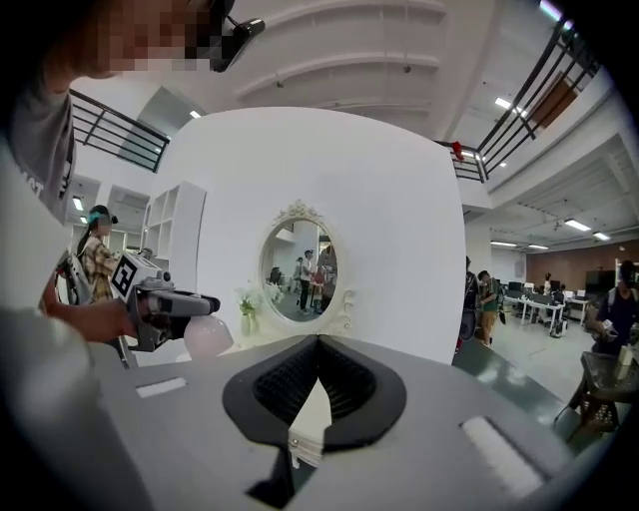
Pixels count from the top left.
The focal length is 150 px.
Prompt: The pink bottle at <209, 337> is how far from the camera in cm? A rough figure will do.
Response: Approximately 19 centimeters.

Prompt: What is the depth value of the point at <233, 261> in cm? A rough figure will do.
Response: It's 93 centimeters away.

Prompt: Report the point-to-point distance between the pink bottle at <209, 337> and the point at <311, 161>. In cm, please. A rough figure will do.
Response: ~98 centimeters

